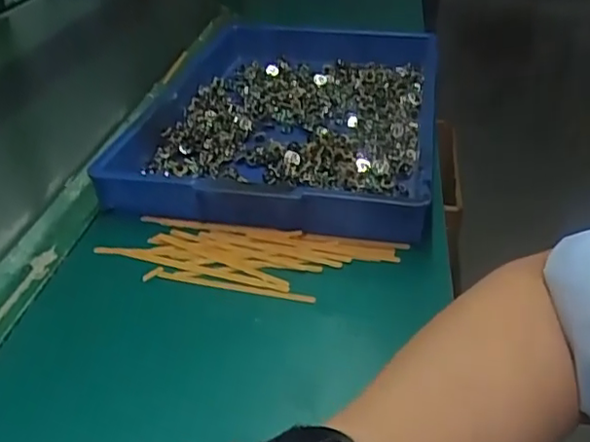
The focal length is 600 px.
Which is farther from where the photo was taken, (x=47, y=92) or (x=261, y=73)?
(x=47, y=92)

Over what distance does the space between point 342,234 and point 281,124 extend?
0.214 meters

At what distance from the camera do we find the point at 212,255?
1.577ft

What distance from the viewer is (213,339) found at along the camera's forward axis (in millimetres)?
442

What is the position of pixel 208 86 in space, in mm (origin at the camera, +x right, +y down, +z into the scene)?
(-103, -161, 722)

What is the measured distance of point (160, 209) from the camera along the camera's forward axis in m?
0.521

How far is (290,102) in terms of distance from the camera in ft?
2.272

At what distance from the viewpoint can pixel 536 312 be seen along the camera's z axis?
0.313 metres

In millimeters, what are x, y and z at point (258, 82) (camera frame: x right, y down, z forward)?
(-44, -169, 736)

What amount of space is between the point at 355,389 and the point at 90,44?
1.025 m

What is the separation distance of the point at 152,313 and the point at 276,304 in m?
0.096

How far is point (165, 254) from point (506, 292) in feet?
0.885

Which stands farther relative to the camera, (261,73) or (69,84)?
(69,84)

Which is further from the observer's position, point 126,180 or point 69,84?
point 69,84

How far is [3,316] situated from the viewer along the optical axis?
0.427 meters

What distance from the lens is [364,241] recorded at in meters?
0.490

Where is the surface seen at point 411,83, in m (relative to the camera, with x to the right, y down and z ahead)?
(0.138, -0.163, 0.715)

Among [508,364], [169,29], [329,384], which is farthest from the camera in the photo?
[169,29]

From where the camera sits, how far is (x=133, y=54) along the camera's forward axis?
1215 mm

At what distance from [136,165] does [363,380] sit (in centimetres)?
30.6

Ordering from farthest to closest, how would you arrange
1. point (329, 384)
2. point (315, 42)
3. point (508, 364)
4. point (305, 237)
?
1. point (315, 42)
2. point (305, 237)
3. point (329, 384)
4. point (508, 364)

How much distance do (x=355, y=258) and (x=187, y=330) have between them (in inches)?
5.51

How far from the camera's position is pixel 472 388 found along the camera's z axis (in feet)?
0.898
